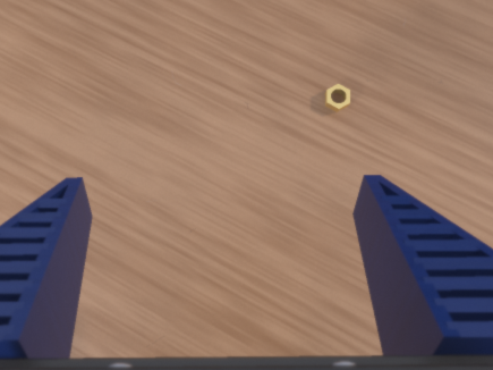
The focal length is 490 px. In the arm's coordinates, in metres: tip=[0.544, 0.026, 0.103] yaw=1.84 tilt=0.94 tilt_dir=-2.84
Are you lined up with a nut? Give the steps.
Nut: at (340, 91)
Spot straight below the gripper: (229, 220)
Offset right in the picture ≈ 0.048 m
Offset up in the picture ≈ 0.053 m
Picture right, in the arm's axes = (cos(yaw), sin(yaw)) = (cos(1.84), sin(1.84)) = (-0.266, 0.964)
Picture up, in the arm's axes = (-sin(yaw), cos(yaw)) = (-0.964, -0.266)
Move = offset right × picture right + offset up × picture up = 0.048 × (-0.266, 0.964) + 0.053 × (-0.964, -0.266) = (-0.064, 0.032) m
Goal = tip + move = (0.544, 0.026) + (-0.064, 0.032) = (0.480, 0.058) m
Length of the move = √((-0.064)² + 0.032²) = 0.072 m
Lined up (within 0.02 m)? 0.072 ≥ 0.02, so no
